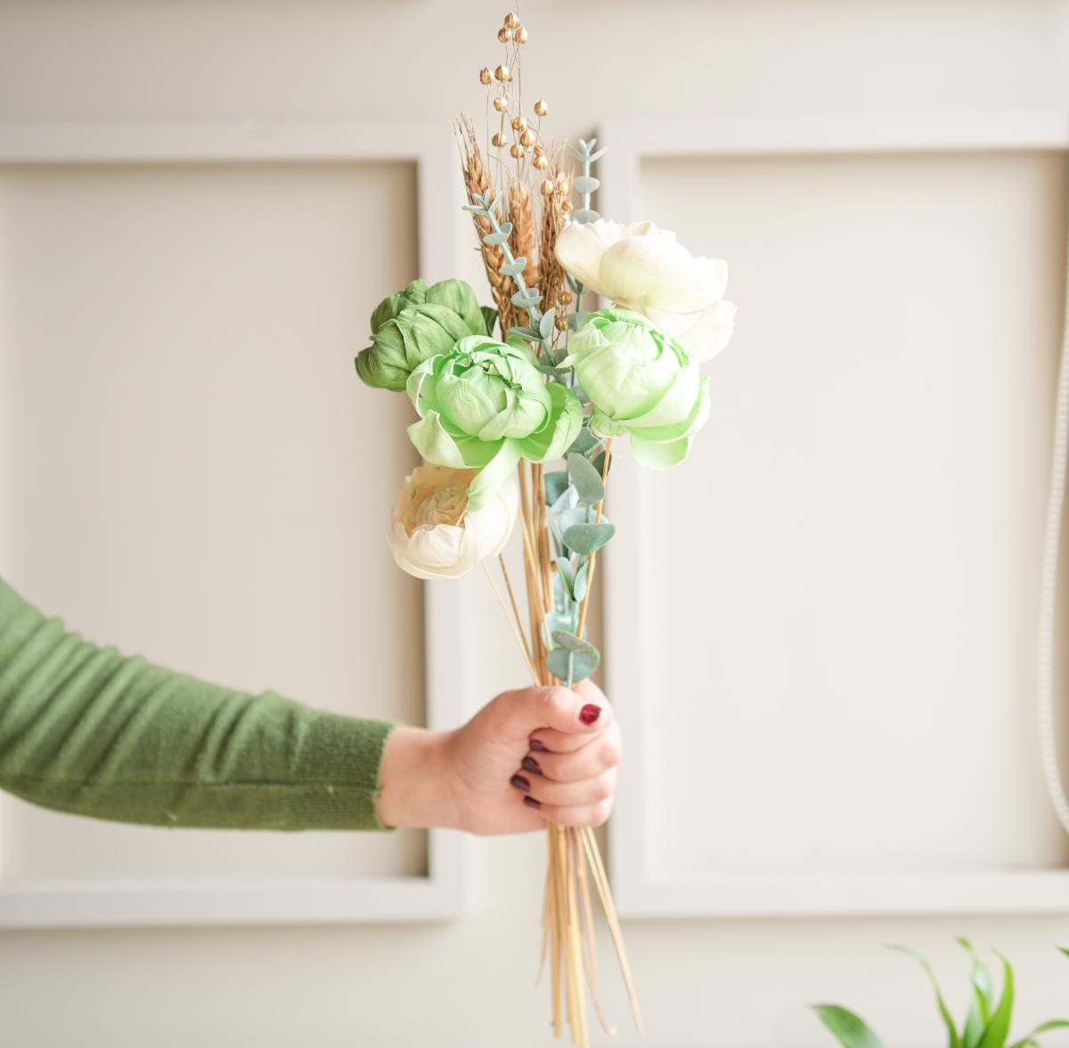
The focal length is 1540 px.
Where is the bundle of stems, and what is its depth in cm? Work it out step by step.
Pixel: (546, 310)
Opposite edges: (509, 18), (583, 1043)
Size in the image = √((583 − 509)² + (1043 − 18)²) = 1028 px
True size ≈ 58.5 cm
Depth = focal length × true size / size in the image = 1540 × 58.5 / 1028 = 87.6 cm
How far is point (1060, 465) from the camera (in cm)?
125.4
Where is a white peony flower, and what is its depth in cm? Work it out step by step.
Pixel: (652, 280)
Opposite edges: (565, 226), (731, 327)
Size in the image = √((731 − 565)² + (327 − 226)²) = 194 px
True size ≈ 10.3 cm
Depth = focal length × true size / size in the image = 1540 × 10.3 / 194 = 81.8 cm
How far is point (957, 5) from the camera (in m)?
1.240
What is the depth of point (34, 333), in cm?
125.3
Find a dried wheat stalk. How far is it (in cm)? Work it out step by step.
Pixel: (485, 225)
Opposite edges: (463, 117), (508, 331)
Size in the image = √((508 − 463)² + (331 − 117)²) = 219 px
True size ≈ 11.8 cm
Depth = focal length × true size / size in the image = 1540 × 11.8 / 219 = 83.0 cm
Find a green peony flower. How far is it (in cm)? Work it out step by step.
Pixel: (490, 412)
Opposite edges: (408, 395), (577, 427)
Size in the image = √((577 − 408)² + (427 − 395)²) = 172 px
True size ≈ 8.8 cm
Depth = focal length × true size / size in the image = 1540 × 8.8 / 172 = 78.8 cm
